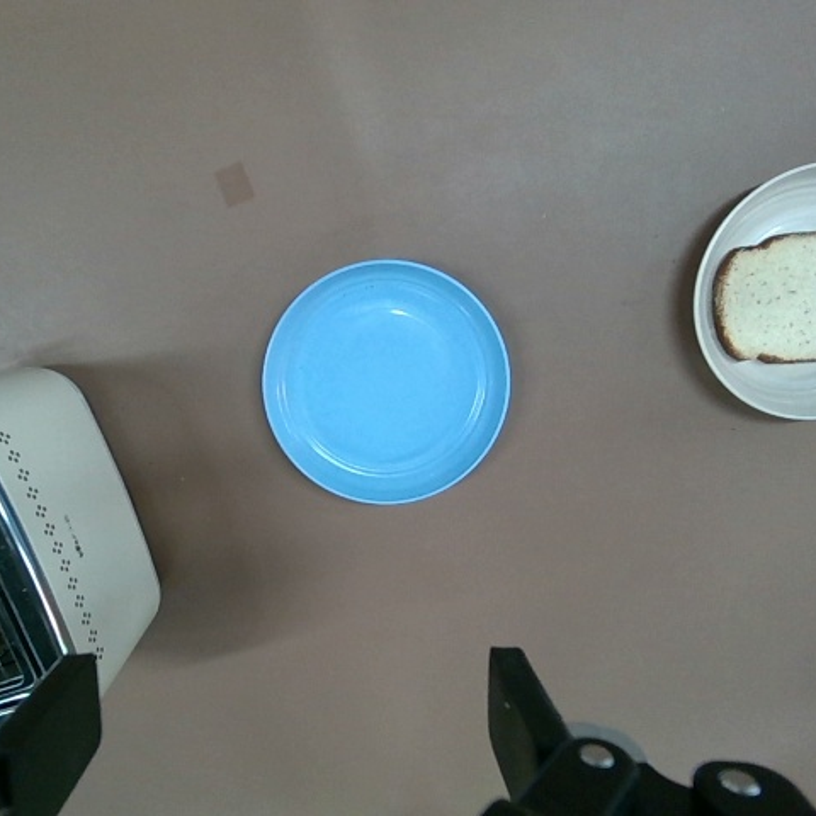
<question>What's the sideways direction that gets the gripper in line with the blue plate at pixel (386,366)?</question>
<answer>right</answer>
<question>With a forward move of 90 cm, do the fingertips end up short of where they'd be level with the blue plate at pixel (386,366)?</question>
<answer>No.</answer>
